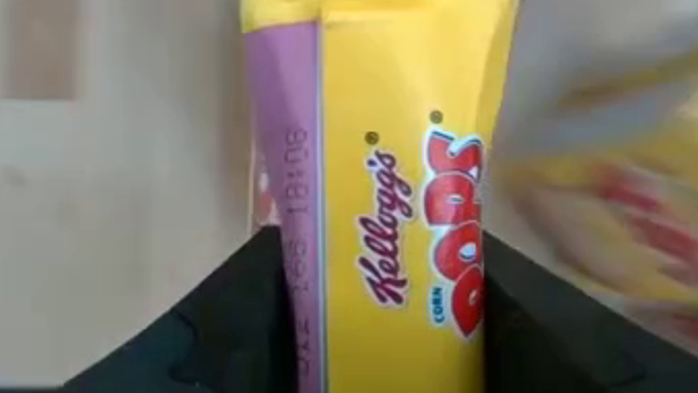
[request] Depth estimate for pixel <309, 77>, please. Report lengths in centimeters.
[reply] 8.1 cm
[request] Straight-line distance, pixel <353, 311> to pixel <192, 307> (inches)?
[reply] 0.8 in
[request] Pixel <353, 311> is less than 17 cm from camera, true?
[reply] Yes
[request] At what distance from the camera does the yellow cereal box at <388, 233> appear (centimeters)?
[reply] 8.2 cm
